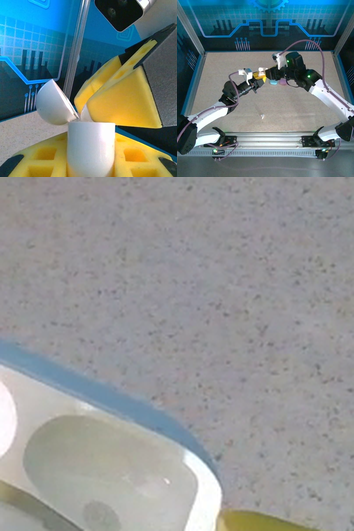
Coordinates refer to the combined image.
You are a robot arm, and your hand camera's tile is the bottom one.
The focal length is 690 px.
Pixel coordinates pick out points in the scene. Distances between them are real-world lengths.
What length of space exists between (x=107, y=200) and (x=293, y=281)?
7.46 inches

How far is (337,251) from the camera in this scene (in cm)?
49.5

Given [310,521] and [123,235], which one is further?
[123,235]

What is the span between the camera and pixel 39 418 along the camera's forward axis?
0.310 ft

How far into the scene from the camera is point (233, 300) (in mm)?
502

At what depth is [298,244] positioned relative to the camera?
1.664 feet

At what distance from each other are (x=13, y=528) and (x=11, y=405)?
1.7cm

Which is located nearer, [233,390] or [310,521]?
[310,521]

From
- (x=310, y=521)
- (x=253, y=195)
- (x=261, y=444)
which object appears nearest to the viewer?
(x=310, y=521)

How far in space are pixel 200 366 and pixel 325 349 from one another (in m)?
0.083

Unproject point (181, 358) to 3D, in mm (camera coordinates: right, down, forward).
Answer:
(2, 2, 491)

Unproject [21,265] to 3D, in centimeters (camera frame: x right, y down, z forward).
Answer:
(-13.5, -7.7, 58.4)

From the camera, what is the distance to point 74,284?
0.555m

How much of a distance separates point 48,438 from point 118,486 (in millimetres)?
12

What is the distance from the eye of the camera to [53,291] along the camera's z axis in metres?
0.557

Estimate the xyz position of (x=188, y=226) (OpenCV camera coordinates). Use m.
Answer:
(0.008, -0.102, 0.547)

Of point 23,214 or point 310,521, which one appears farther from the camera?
point 23,214

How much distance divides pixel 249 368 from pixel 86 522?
37.8 centimetres

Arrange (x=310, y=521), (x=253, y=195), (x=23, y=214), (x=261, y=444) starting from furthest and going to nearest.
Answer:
(x=23, y=214) > (x=253, y=195) > (x=261, y=444) > (x=310, y=521)

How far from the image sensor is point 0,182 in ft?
2.115

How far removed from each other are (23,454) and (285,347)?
1.271ft

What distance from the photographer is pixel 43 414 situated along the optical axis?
0.309ft

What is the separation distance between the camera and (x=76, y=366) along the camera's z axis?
1.689ft
